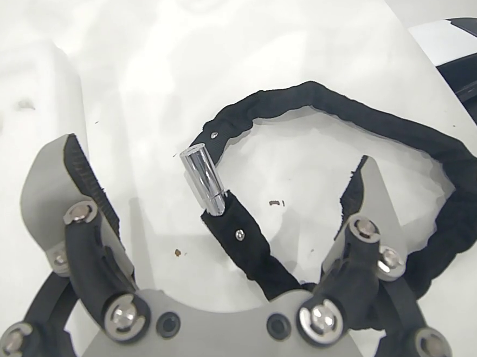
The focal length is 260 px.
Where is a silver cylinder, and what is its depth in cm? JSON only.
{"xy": [195, 157], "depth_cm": 16.7}
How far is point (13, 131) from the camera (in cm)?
18.9
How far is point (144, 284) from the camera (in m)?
0.18
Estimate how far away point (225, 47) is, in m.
0.27
